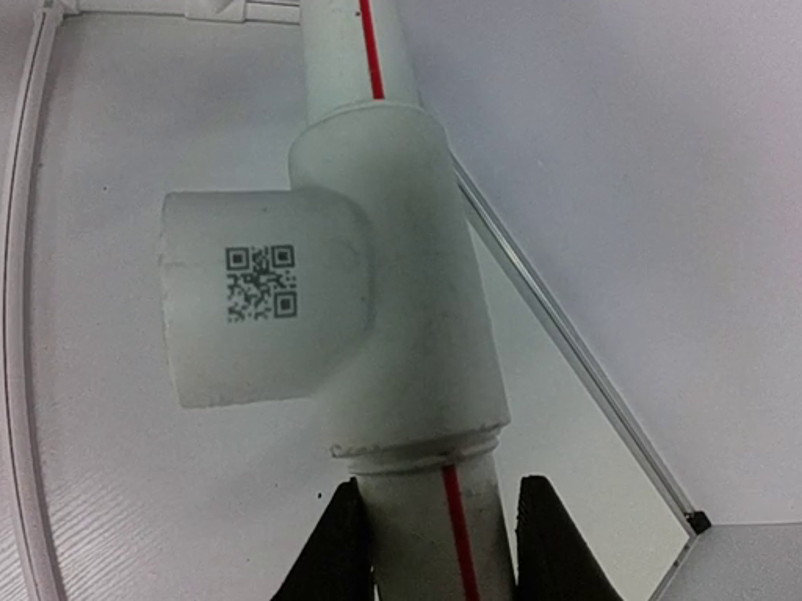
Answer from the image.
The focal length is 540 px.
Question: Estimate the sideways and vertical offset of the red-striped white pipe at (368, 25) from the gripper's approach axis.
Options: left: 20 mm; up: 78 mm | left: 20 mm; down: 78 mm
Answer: left: 20 mm; up: 78 mm

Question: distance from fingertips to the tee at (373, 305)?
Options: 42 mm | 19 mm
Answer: 42 mm

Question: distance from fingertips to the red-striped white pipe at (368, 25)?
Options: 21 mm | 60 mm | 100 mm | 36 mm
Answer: 100 mm

